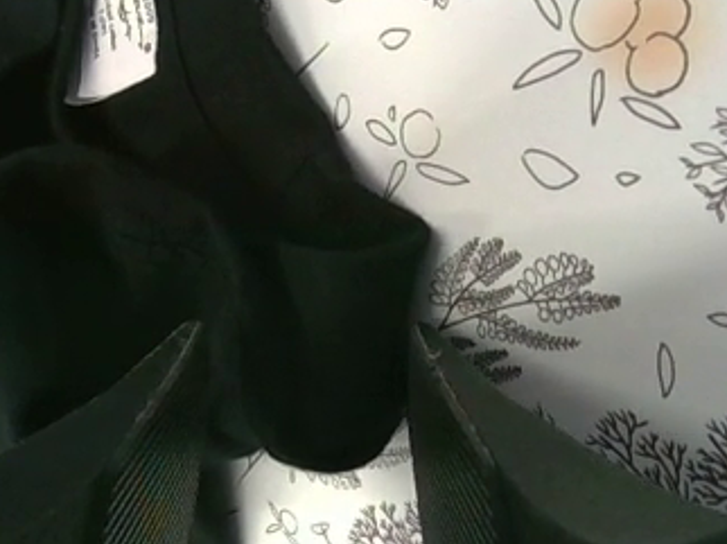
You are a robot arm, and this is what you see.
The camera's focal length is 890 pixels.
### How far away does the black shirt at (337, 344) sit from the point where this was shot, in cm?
14.5

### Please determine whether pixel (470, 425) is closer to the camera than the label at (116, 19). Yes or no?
Yes

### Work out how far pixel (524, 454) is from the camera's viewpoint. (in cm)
9.2

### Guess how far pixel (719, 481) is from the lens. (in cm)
12.1

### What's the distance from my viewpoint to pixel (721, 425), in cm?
11.9

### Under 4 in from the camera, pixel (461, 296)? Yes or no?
No

